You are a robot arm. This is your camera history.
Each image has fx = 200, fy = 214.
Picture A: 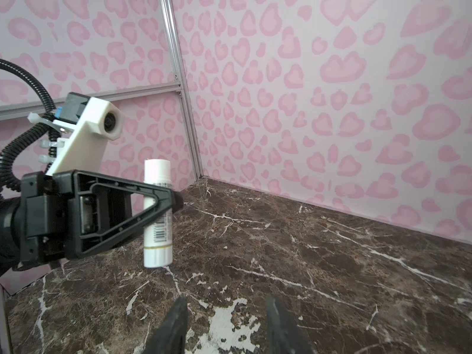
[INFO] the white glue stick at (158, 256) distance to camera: 6.7 inches
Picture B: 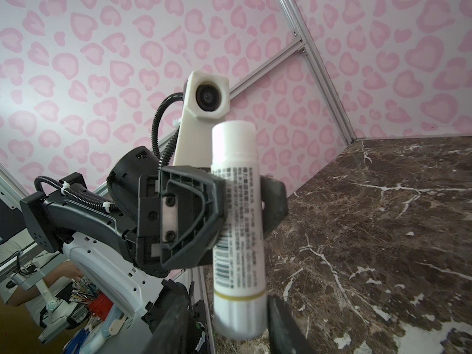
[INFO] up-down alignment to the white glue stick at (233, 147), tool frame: 2.2 inches up
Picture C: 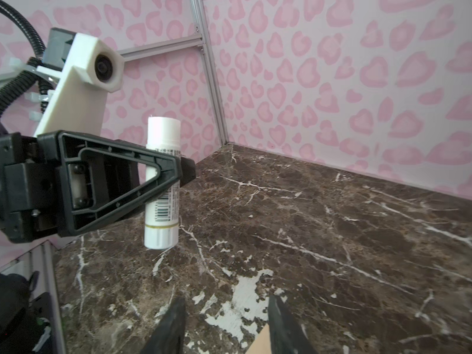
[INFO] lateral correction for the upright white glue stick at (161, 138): 1.7 inches to the left
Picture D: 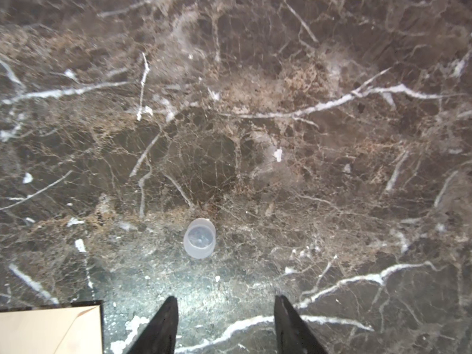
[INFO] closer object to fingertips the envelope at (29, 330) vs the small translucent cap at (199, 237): The small translucent cap
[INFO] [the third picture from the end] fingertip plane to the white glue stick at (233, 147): 1.1 inches
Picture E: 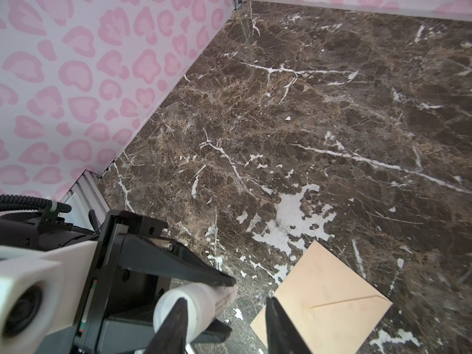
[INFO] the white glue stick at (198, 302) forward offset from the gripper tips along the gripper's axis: 0.3 inches
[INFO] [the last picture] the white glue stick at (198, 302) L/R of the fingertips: Left
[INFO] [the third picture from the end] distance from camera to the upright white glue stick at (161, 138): 5.6 inches
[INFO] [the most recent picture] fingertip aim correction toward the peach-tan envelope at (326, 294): 5.8 inches to the right and 7.0 inches down
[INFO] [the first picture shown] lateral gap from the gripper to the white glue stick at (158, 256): 2.2 inches to the left
